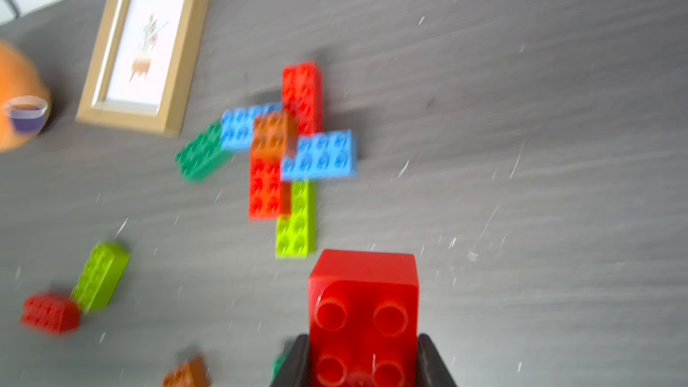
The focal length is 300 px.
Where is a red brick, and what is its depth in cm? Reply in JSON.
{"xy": [51, 312], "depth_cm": 34.5}
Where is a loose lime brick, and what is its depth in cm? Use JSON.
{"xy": [99, 276], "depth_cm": 33.5}
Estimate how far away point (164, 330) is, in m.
0.33
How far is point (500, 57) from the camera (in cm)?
25.5
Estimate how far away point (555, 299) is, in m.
0.22
